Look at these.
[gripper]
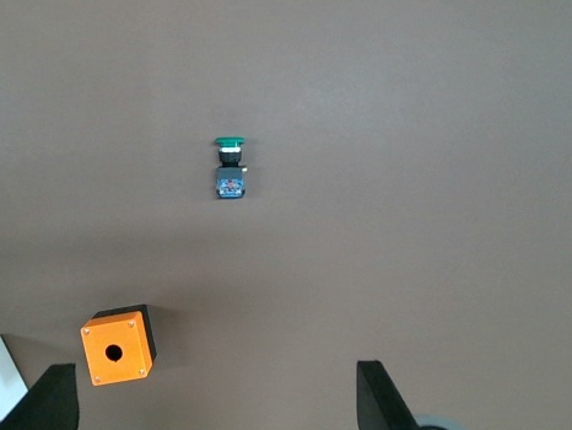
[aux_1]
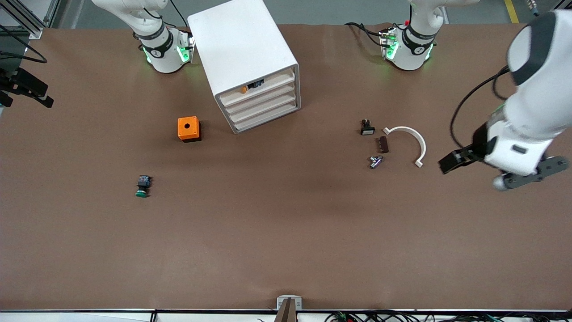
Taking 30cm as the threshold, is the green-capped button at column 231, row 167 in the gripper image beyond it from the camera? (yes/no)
Yes

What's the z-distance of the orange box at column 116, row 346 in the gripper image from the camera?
59.9cm

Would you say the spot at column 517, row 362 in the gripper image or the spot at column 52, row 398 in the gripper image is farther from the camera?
The spot at column 517, row 362 in the gripper image

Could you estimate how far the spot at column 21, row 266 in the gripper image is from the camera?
62.9cm

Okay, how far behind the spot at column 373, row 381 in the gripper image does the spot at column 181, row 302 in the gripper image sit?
51.4cm

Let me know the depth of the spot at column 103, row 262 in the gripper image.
63.6cm

